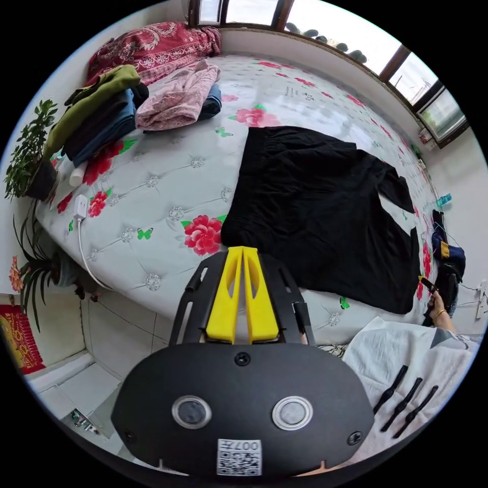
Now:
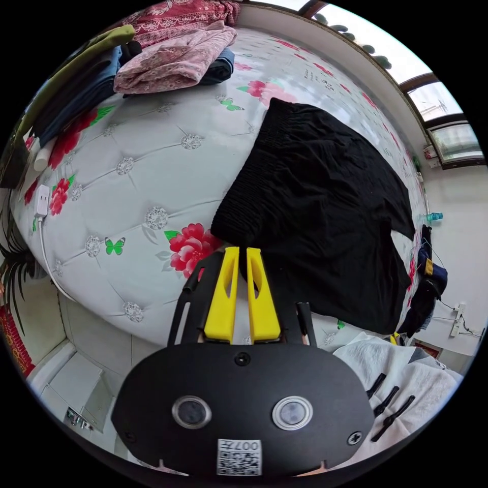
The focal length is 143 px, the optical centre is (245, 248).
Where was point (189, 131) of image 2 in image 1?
[195, 156]
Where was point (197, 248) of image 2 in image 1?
[204, 231]
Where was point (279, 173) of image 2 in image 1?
[263, 175]
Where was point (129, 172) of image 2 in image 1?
[155, 185]
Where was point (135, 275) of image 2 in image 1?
[159, 253]
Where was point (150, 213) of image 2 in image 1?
[171, 210]
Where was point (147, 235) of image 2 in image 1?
[169, 225]
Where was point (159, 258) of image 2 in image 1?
[177, 240]
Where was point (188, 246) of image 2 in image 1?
[197, 230]
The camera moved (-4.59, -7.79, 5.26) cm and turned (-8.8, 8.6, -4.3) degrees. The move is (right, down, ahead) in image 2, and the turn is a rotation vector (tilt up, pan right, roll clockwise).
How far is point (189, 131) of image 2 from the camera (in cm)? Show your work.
Match in image 1: (195, 156)
Lens distortion: too large to triangulate
Estimated depth ≈ 17.9 cm
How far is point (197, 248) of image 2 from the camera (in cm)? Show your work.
Match in image 1: (204, 231)
Lens distortion: small
Corrected for the turn = (204, 231) rotated by (8.8, -8.6, 4.3) degrees = (180, 202)
Shift in y = 202 − 248 = -46 px
Pixels from centre = 202 − 248 = -46 px
Depth = (focal length × move down − pixels from centre × move ahead) ÷ shift = (143 × (-7.79) − (-46) × 5.26) ÷ (-46) = (-1113.97 − (-241.96)) ÷ (-46) = -872.01 ÷ (-46) = 19.0 cm
